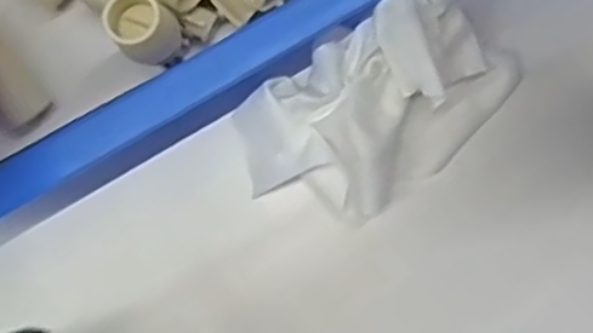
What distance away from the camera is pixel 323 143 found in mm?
297

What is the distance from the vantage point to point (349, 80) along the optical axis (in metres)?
0.295

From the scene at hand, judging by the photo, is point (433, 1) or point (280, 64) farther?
point (280, 64)

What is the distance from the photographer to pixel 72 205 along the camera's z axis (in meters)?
0.321

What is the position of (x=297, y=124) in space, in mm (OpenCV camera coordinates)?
(1, -17, 299)

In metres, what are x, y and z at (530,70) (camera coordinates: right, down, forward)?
(0.103, -0.042, 0.313)

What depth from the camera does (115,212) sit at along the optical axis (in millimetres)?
325

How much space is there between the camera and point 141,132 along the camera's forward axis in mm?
319

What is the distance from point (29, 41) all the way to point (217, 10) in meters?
0.082

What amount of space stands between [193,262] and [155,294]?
0.065 feet

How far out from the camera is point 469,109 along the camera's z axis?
1.012ft

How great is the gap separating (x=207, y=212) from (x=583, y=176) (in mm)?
163

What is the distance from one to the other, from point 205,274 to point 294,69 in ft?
0.311

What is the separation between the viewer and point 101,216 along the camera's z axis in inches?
12.74

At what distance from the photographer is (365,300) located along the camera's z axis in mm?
322

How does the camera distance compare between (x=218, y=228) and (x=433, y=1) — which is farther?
(x=218, y=228)

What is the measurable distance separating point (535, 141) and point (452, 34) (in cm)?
6.6

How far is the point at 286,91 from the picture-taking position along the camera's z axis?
312mm

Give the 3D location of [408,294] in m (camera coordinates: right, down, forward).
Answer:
(0.049, 0.055, 0.320)

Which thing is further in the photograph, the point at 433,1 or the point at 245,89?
the point at 245,89

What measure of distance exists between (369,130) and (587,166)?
102mm
